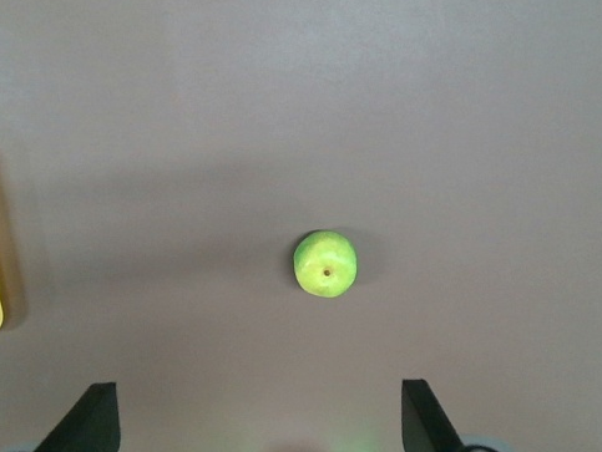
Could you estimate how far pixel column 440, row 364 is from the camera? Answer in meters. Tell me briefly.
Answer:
From the lens, pixel column 440, row 364 is about 0.706 meters away.
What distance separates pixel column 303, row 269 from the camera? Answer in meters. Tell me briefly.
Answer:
The camera sees pixel column 303, row 269 at a depth of 0.592 meters.
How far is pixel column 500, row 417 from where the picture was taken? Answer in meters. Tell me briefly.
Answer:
From where the picture was taken, pixel column 500, row 417 is about 0.737 meters away.
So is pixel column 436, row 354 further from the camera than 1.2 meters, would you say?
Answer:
no
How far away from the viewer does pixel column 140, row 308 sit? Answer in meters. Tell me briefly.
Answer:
Pixel column 140, row 308 appears at a camera distance of 0.661 meters.
